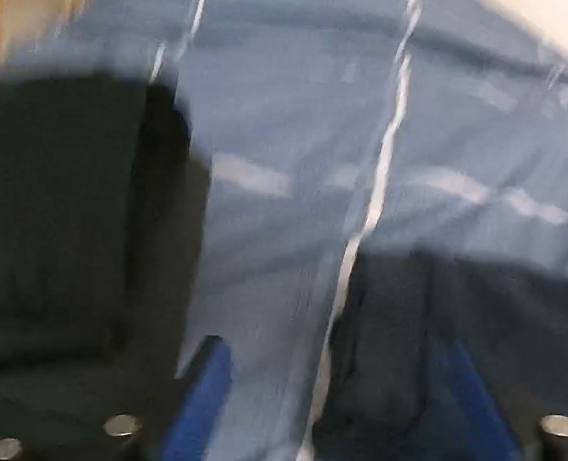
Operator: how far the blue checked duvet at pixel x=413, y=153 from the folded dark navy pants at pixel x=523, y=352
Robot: 8.0 inches
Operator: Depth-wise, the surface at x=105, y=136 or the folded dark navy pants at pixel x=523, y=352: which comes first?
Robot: the surface at x=105, y=136
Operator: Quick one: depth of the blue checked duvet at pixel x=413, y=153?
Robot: 13.5 inches
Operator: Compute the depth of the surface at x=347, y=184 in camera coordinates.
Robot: 12.4 inches
